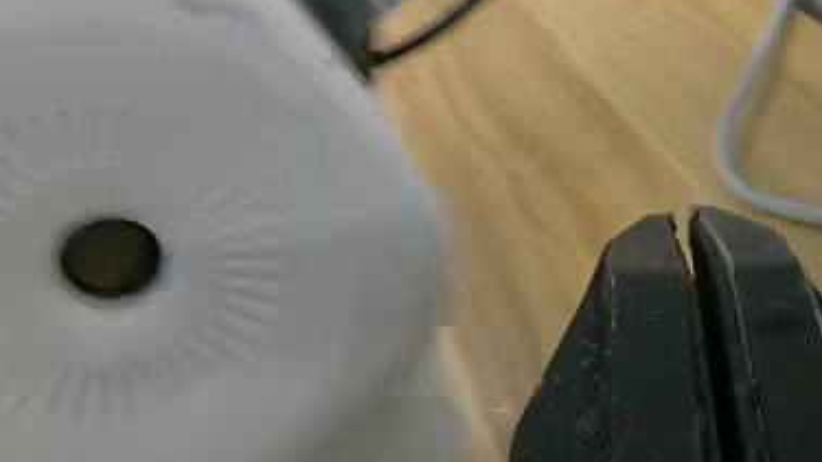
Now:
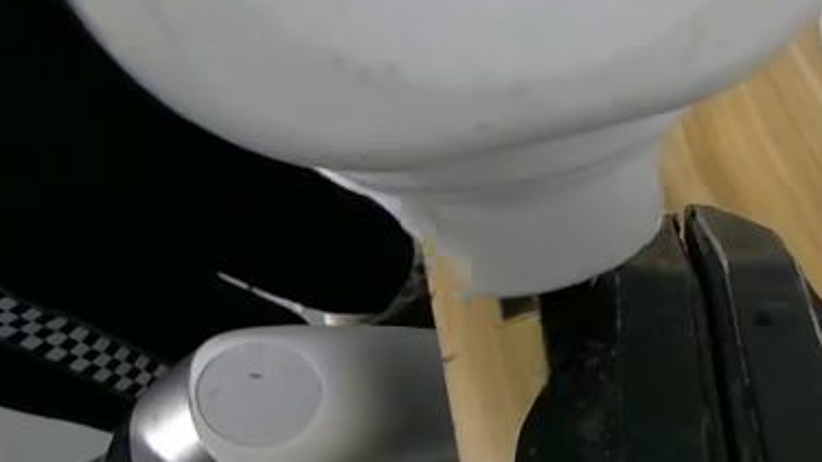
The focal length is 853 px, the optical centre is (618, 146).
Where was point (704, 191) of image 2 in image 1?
hidden
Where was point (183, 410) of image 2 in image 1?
out of view
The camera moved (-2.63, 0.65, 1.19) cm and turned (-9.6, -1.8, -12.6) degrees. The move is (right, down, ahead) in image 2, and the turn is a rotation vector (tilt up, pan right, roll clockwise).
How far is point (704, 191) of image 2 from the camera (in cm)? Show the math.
Same point in image 1: hidden, so can't triangulate
Depth by eye ≈ 34.7 cm
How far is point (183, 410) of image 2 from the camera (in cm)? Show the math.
Same point in image 1: out of view, so can't triangulate
Depth by eye ≈ 36.6 cm
